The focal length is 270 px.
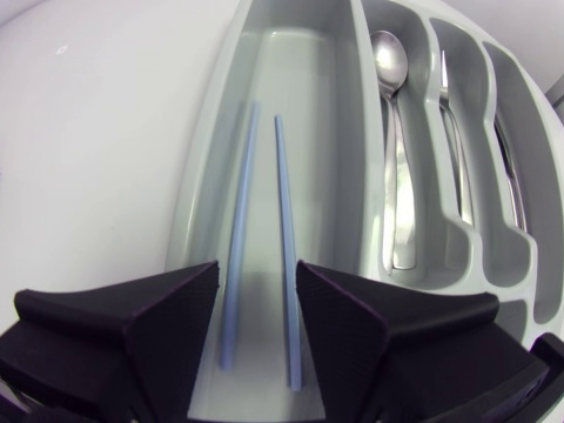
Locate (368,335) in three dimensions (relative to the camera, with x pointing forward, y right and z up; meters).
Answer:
(0.053, 0.020, -0.028)

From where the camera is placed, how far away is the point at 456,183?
0.175 metres

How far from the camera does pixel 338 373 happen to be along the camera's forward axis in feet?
0.225

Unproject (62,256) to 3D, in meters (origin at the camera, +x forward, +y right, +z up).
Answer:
(0.145, -0.158, -0.036)

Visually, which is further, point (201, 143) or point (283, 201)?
point (283, 201)

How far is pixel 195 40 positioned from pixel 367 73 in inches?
6.82

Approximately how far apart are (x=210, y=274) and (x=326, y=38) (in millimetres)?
223

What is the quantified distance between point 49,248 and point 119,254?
0.228ft

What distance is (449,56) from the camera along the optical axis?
194 mm

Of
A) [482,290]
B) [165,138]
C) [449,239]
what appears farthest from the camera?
[165,138]

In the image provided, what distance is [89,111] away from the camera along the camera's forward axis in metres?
0.181

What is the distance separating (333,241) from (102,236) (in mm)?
151

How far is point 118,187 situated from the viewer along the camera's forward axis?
0.162 meters

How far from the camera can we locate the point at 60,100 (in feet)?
0.606

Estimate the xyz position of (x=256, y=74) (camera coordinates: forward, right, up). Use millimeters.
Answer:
(191, -19, 108)

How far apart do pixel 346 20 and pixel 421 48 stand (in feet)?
0.217

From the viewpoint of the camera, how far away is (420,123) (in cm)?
17.5

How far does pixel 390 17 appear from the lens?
175 mm

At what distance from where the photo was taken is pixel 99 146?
0.171 metres

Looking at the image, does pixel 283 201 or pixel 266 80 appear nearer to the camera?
pixel 283 201

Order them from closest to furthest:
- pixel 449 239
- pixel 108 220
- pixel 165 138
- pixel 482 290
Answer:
pixel 482 290 < pixel 449 239 < pixel 108 220 < pixel 165 138

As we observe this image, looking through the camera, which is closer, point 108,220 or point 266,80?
point 108,220

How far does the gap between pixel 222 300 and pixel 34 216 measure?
17.5cm
